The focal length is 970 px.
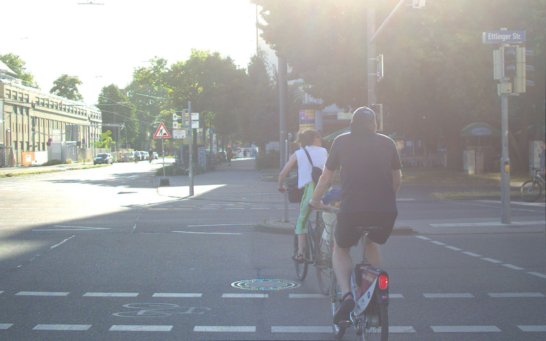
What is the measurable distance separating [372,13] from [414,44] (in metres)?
1.94

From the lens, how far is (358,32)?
37.5m

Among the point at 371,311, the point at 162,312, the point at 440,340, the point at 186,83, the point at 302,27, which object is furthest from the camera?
the point at 186,83

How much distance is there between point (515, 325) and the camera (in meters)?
8.53

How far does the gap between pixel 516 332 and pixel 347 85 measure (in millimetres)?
29533

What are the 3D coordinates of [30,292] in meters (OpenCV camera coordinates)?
(-2.52, 1.31, 10.20)

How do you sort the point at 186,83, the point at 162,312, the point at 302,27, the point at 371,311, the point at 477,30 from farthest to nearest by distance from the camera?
1. the point at 186,83
2. the point at 302,27
3. the point at 477,30
4. the point at 162,312
5. the point at 371,311

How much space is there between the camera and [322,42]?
39.3 m

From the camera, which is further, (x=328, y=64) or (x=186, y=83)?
(x=186, y=83)

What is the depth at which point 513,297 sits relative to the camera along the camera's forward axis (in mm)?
9998

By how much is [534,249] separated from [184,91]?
59.7 metres

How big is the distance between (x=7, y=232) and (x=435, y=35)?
22.6 meters

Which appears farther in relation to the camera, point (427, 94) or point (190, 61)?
point (190, 61)

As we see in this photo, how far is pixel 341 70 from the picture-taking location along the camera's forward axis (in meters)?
37.7

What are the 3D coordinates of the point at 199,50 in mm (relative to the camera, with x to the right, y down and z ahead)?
(-5159, -8304, 69774)

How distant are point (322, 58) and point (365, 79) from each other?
5.24 metres

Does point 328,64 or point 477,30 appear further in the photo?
point 328,64

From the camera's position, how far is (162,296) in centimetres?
1007

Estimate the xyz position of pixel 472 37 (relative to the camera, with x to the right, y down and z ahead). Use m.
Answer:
(7.16, -4.60, 34.64)

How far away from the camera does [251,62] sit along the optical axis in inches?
3007

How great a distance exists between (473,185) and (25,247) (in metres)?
26.0

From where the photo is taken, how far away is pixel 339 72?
124 ft

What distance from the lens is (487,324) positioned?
8.58 metres
